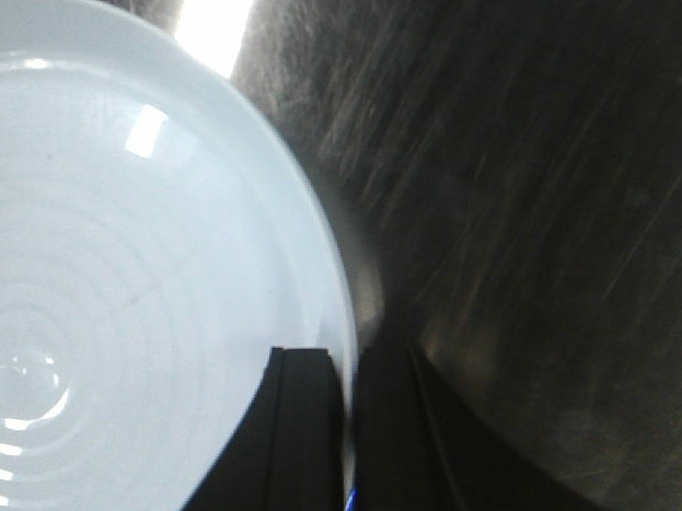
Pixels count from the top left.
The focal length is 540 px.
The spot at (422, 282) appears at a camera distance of 142 mm.
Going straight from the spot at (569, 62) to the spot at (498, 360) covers 79 mm.
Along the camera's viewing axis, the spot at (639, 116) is 138 mm out.
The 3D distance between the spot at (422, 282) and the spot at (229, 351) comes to 53 mm.
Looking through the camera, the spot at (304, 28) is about 150 mm away.
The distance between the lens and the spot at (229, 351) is 141 mm.
